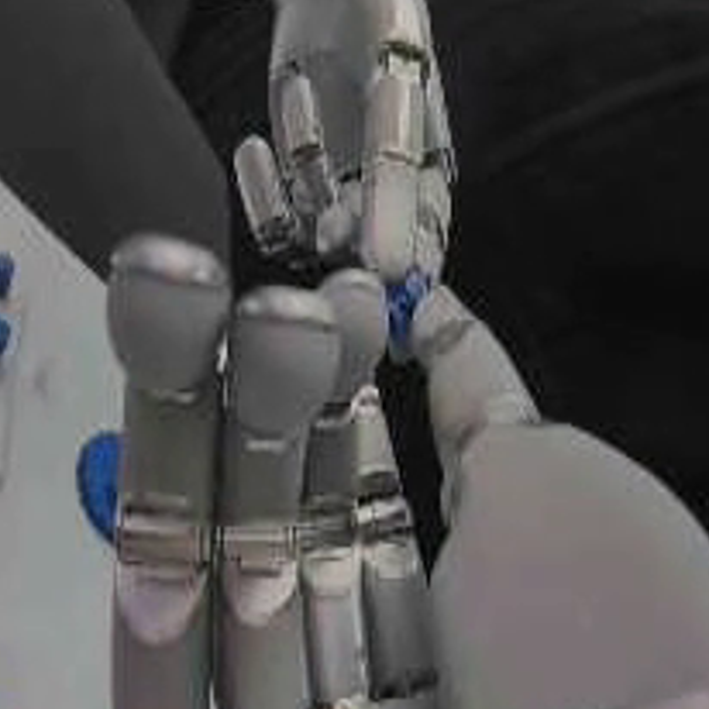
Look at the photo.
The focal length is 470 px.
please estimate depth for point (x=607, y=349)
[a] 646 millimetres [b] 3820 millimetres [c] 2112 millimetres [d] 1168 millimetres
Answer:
[a] 646 millimetres
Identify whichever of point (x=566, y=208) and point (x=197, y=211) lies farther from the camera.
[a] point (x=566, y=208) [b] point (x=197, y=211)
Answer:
[a] point (x=566, y=208)
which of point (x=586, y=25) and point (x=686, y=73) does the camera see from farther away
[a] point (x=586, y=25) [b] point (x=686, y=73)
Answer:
[a] point (x=586, y=25)
